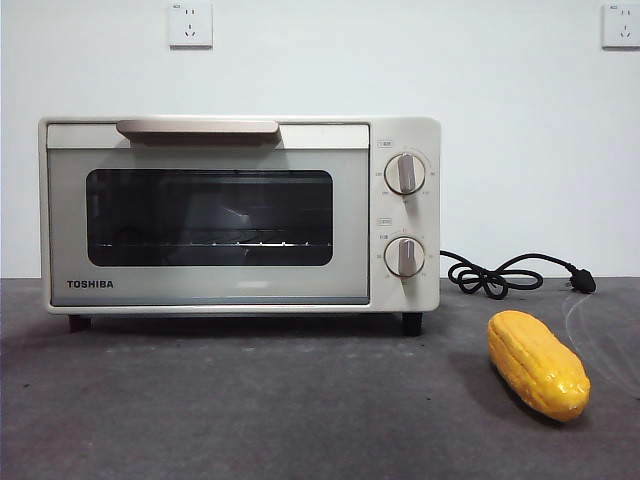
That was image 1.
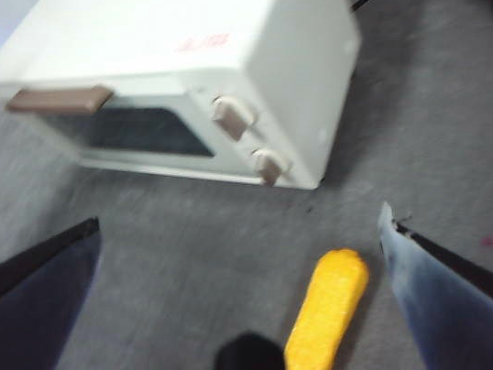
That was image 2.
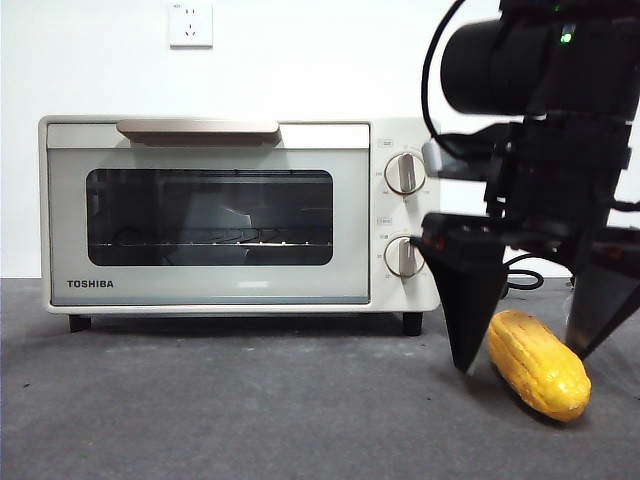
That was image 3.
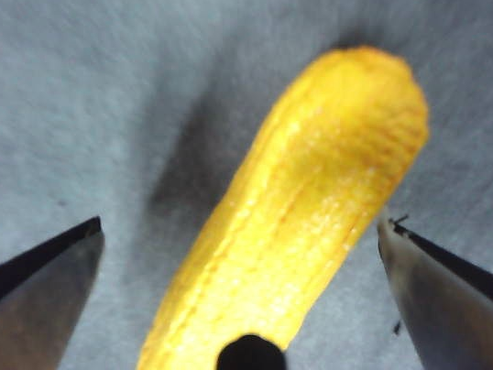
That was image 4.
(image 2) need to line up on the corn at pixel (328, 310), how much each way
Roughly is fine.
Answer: 7 centimeters right, 17 centimeters down
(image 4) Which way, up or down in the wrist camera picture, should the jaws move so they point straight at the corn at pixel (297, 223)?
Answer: Up
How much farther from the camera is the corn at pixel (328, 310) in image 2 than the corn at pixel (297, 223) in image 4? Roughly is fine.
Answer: 21 centimeters
